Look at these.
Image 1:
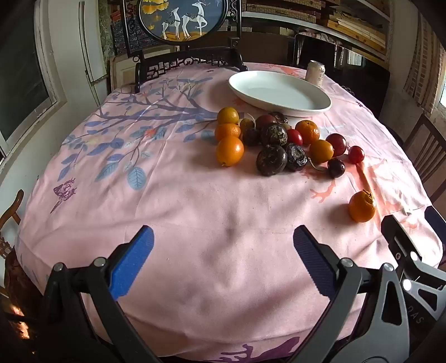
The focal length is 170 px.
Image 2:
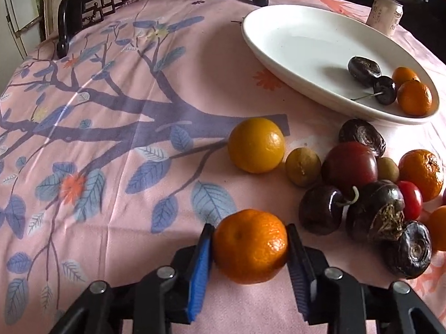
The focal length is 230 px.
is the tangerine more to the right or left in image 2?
right
